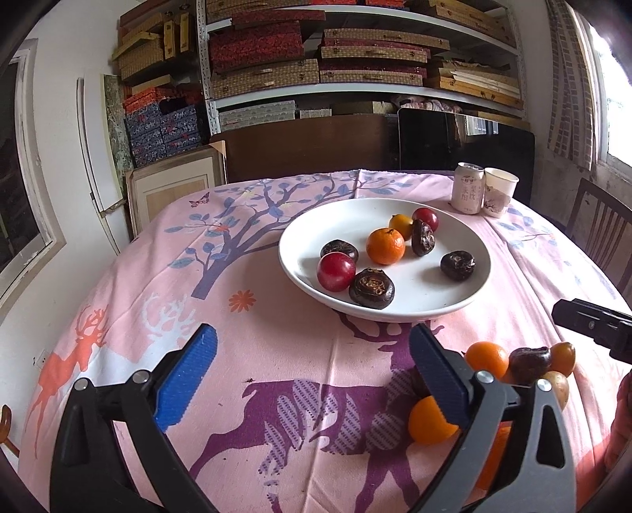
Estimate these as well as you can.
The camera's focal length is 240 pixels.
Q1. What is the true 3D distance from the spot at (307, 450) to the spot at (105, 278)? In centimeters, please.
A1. 39.1

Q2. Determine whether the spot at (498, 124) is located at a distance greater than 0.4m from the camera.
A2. yes

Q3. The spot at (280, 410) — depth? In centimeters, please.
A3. 15.5

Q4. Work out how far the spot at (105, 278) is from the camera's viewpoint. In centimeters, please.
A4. 29.3

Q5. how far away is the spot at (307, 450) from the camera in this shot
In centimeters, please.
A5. 12.7

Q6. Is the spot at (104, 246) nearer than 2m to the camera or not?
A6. yes

